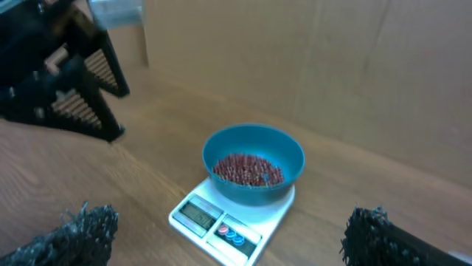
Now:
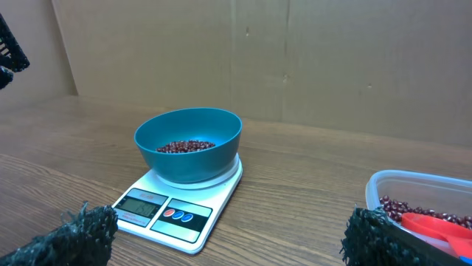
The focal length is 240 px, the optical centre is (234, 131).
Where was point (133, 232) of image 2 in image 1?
[192, 241]
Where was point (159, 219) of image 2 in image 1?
[214, 233]
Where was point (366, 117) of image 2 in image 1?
[441, 160]
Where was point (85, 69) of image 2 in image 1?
[158, 47]
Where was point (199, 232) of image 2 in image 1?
[248, 257]
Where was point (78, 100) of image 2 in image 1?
[148, 74]
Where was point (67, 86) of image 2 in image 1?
[140, 58]
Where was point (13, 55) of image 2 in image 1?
[119, 85]
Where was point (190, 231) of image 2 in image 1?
[240, 254]
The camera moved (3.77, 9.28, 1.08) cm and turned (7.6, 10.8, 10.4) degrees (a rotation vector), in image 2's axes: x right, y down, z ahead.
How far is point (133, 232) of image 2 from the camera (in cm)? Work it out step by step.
Same point in image 1: (192, 241)
Lens distortion: small
Without the rotation = (192, 241) rotated by (-7.6, -10.8, -10.4) degrees = (165, 300)
Disparity in y = 300 - 232 = 68 px
Pixels from centre = 300 - 131 = 169 px
Depth = (focal length * move down - pixels from centre * move ahead) / disparity = (240 * 9.28 - 169 * 1.08) / 68 = (2227.2 - 182.52) / 68 = 2044.68 / 68 = 30.1 cm
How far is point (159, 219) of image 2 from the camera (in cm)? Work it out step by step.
Same point in image 1: (214, 233)
Lens distortion: small
Without the rotation = (214, 233) rotated by (-7.6, -10.8, -10.4) degrees = (188, 283)
Disparity in y = 283 - 219 = 64 px
Pixels from centre = 283 - 131 = 152 px
Depth = (focal length * move down - pixels from centre * move ahead) / disparity = (240 * 9.28 - 152 * 1.08) / 64 = (2227.2 - 164.16) / 64 = 2063.04 / 64 = 32.2 cm
